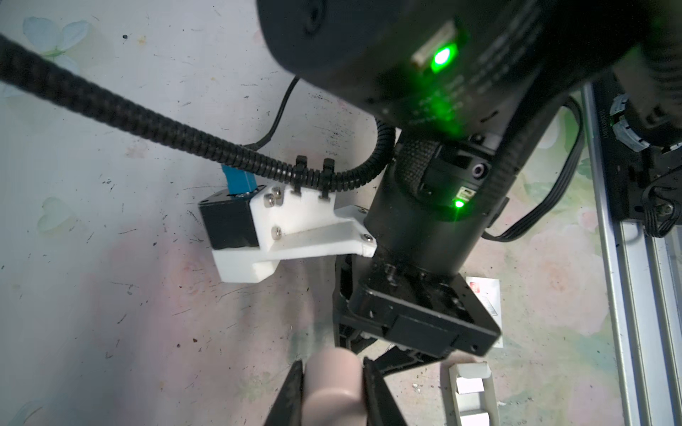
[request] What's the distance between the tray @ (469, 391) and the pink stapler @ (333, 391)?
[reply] Approximately 19.6 centimetres
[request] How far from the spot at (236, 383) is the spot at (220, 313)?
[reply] Approximately 5.8 centimetres
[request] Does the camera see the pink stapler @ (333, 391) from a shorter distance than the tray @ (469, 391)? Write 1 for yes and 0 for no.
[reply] 1
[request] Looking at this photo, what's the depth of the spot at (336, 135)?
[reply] Approximately 25.9 centimetres
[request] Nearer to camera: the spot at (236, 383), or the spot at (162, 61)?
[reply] The spot at (236, 383)
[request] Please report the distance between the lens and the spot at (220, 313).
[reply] Approximately 22.2 centimetres
